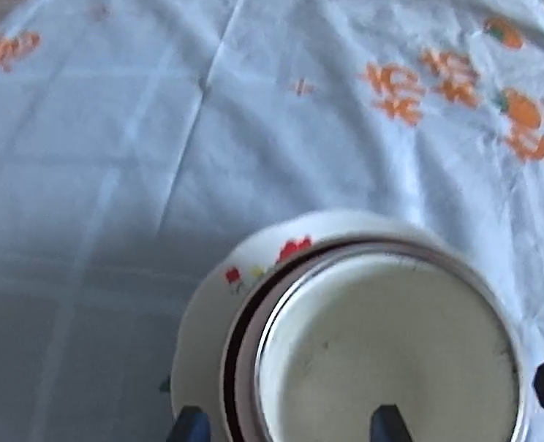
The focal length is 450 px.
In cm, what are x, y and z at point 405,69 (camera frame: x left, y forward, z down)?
(-12.1, 38.8, -14.6)

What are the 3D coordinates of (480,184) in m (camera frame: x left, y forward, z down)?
(-0.160, 0.319, -0.033)

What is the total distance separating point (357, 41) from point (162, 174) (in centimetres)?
23.5

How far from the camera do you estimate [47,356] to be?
23.3 centimetres

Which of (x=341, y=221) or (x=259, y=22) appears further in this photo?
(x=259, y=22)

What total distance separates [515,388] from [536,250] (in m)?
0.179

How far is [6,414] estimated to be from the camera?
21.1 centimetres

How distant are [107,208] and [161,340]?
103 millimetres

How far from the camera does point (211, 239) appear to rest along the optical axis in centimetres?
28.0

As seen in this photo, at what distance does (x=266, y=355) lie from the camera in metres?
0.156

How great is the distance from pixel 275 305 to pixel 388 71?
0.297m

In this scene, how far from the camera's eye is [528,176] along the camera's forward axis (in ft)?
1.083

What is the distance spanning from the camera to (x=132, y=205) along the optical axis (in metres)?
0.292

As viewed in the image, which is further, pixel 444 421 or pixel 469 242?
pixel 469 242

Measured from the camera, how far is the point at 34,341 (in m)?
0.237

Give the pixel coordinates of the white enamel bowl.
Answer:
(389, 390)

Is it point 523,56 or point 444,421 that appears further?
point 523,56

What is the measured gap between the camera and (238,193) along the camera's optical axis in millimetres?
300
